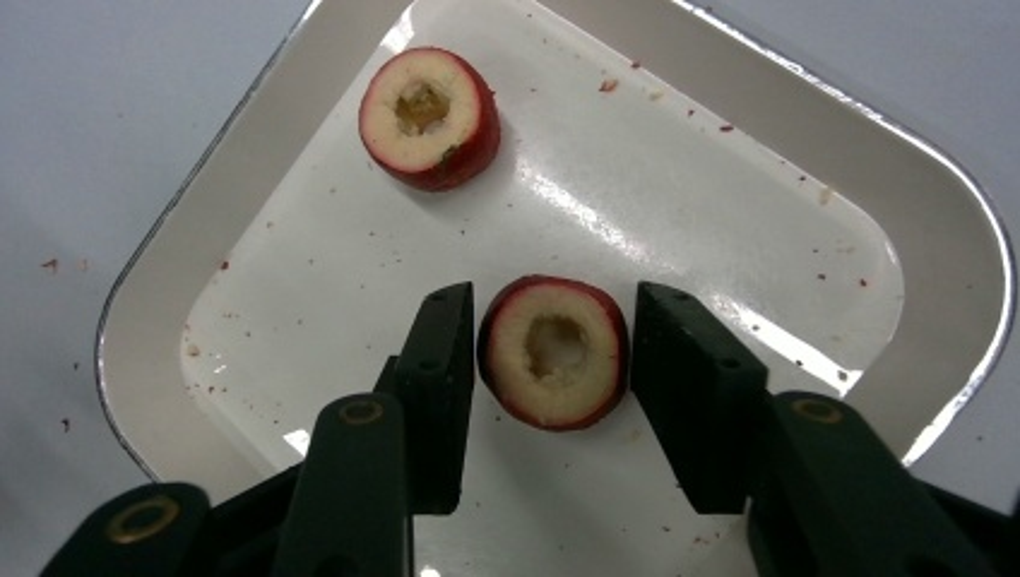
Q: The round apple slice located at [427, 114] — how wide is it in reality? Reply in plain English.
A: The span of the round apple slice located at [427, 114] from edge to edge is 3.0 centimetres.
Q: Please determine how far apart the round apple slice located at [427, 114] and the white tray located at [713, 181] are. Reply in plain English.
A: From the round apple slice located at [427, 114] to the white tray located at [713, 181] it is 6.4 centimetres.
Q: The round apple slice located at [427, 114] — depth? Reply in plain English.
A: Along the camera's viewing axis, the round apple slice located at [427, 114] is 11.5 centimetres out.
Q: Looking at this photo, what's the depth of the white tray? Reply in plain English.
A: The z-distance from the camera to the white tray is 11.3 centimetres.
